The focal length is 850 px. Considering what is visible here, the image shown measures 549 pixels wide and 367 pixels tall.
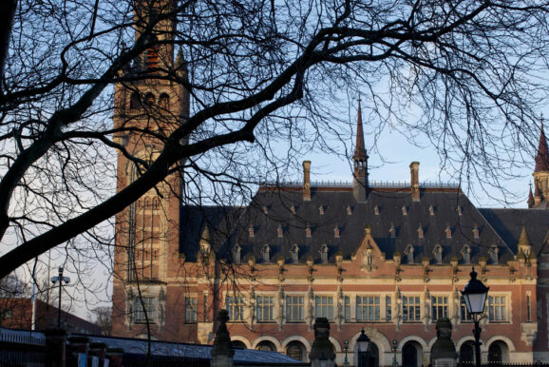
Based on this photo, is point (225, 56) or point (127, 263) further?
point (127, 263)

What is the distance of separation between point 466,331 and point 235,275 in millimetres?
52575

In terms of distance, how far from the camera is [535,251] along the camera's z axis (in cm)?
6247

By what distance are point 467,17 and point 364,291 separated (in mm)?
52467

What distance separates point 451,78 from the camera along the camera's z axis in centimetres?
898

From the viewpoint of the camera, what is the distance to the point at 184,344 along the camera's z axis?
3792 centimetres

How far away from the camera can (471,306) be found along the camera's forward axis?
12.0 m

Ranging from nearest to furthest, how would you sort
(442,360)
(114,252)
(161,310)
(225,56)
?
(225,56), (114,252), (442,360), (161,310)

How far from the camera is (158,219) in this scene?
58.9 metres

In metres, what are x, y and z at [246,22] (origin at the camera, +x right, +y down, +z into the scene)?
(-0.30, -1.70, 9.00)

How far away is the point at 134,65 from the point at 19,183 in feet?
9.25

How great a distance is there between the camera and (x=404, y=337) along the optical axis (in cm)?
5941

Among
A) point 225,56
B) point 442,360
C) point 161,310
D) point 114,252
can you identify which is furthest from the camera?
point 161,310

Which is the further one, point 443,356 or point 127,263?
point 443,356

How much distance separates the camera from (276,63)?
29.7ft

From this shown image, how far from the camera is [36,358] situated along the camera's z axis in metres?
12.3

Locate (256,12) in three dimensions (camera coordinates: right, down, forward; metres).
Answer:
(-0.18, -1.77, 8.83)

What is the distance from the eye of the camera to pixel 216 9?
897cm

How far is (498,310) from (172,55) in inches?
2105

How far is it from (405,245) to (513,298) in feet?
27.7

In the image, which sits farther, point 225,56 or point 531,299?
point 531,299

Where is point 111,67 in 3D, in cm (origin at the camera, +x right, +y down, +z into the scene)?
(-177, -125, 928)

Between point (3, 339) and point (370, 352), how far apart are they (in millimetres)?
48621
